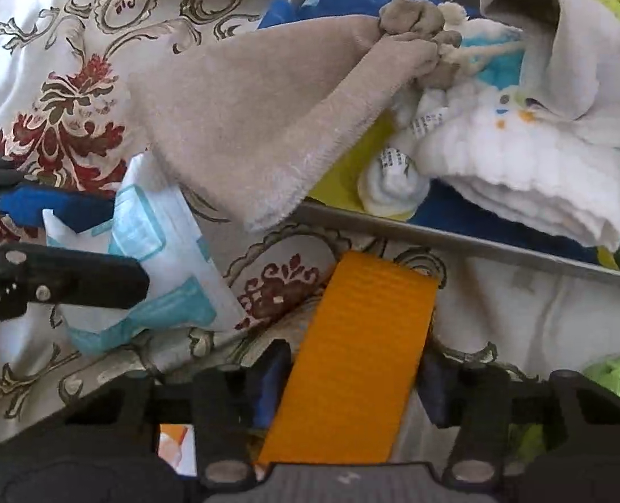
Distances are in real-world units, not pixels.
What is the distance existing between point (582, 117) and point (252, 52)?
5.14 inches

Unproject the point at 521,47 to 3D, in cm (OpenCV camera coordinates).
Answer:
(8.8, -8.8, 14.8)

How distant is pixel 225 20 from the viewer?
0.851 ft

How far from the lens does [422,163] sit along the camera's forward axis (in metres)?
0.16

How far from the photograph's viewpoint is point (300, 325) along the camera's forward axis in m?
0.18

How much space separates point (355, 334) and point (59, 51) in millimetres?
301

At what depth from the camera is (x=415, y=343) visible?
0.398 feet

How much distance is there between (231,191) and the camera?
112mm

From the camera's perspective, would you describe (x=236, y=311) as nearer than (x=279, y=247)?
Yes

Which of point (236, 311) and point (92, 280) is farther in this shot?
point (236, 311)

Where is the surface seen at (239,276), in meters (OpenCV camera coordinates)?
(-0.032, 0.011, 0.188)

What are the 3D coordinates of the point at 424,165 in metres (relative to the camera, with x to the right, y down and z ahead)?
(0.044, -0.033, 0.155)

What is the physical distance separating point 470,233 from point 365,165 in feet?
0.17

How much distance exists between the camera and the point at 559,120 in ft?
0.45

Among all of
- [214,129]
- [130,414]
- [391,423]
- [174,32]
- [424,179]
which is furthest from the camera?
[174,32]

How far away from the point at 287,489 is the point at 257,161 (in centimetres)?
9.0

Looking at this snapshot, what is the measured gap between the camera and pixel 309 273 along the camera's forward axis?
0.19 m

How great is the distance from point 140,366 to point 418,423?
114mm

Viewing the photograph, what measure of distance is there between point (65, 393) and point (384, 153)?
17.7 cm

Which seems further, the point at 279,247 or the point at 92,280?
the point at 279,247

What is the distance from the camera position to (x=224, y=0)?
0.26 meters

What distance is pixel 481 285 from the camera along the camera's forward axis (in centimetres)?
16.9

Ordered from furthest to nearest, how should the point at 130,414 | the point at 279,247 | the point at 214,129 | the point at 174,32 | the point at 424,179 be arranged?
the point at 174,32 → the point at 279,247 → the point at 424,179 → the point at 214,129 → the point at 130,414
